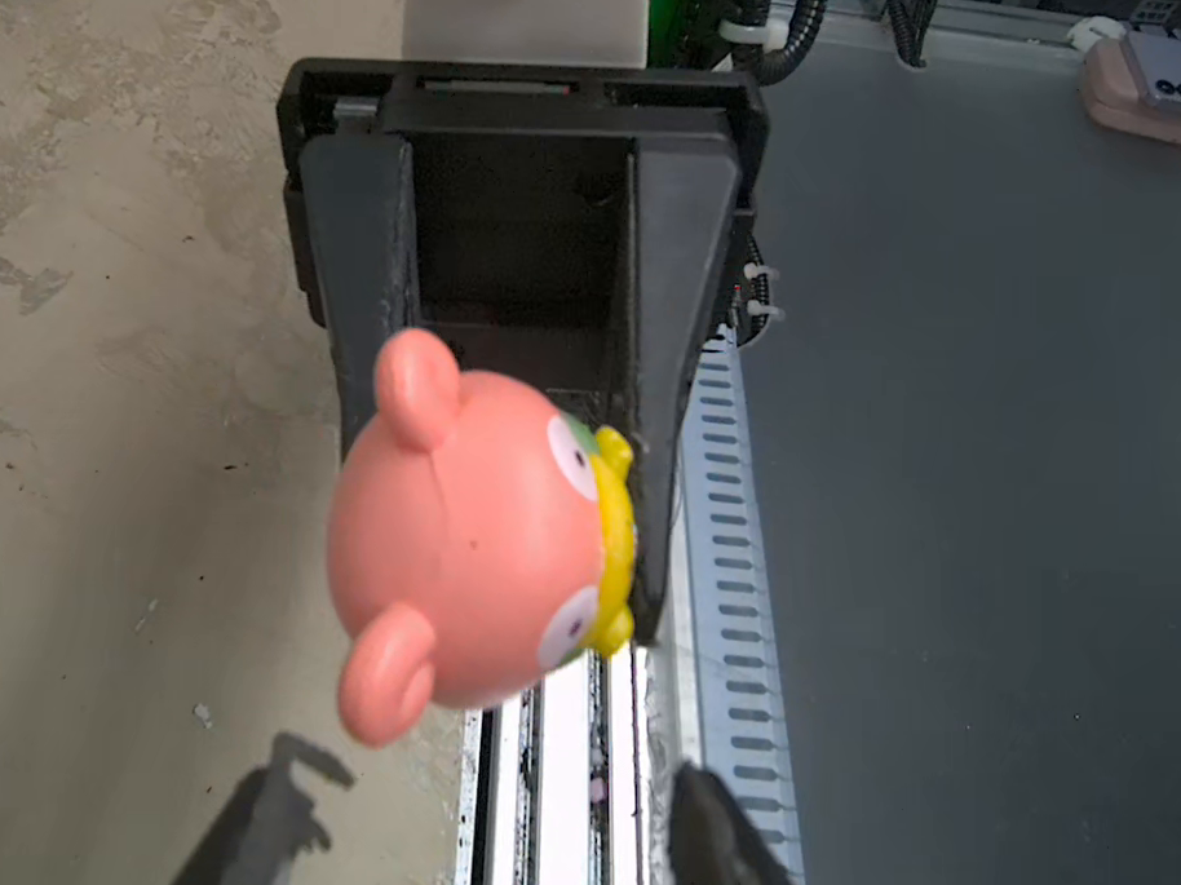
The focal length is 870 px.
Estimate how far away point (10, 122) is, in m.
0.550
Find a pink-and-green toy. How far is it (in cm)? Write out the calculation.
Pixel: (480, 540)
Endpoints: (327, 544), (602, 522)
Size in the image = sqrt((602 - 327)**2 + (544 - 522)**2) = 276 px
Actual size ~ 3.4 cm
Depth = focal length * actual size / size in the image = 870 * 3.4 / 276 = 10.7 cm
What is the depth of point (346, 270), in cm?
15.1
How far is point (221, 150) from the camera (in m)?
0.555
